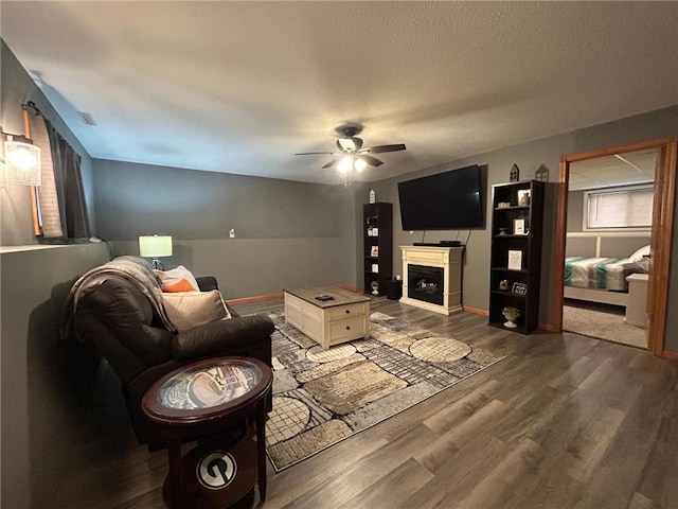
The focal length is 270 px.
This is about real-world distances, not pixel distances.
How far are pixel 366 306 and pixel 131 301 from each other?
2.21 m

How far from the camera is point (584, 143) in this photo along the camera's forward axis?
9.93 ft

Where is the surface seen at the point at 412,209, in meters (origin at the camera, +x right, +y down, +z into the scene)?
(1.33, -0.81, 4.91)

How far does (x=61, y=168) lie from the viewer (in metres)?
2.16

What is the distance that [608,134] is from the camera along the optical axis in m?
2.86

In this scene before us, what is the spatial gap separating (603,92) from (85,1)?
3.52 m

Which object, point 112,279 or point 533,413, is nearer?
point 112,279

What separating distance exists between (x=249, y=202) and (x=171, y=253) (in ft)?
5.52

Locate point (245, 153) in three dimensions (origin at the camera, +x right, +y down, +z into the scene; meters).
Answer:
(-1.29, -1.39, 3.73)

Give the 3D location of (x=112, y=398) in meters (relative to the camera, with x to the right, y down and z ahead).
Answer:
(-1.72, 1.09, 2.07)

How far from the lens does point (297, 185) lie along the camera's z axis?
557 centimetres

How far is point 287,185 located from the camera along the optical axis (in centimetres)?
547

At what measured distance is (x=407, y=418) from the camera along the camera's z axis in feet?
6.05

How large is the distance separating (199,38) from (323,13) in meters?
0.75

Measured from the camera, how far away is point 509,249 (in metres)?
3.69

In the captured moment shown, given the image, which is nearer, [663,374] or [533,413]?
[533,413]

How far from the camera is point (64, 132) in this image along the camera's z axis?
273 cm

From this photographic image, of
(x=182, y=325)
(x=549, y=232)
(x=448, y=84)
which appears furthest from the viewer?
(x=549, y=232)

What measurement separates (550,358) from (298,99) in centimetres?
334

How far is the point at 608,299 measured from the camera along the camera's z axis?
4219 millimetres

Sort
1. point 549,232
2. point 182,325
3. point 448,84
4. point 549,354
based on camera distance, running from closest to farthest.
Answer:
point 182,325 < point 448,84 < point 549,354 < point 549,232

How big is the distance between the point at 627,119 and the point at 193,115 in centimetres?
427
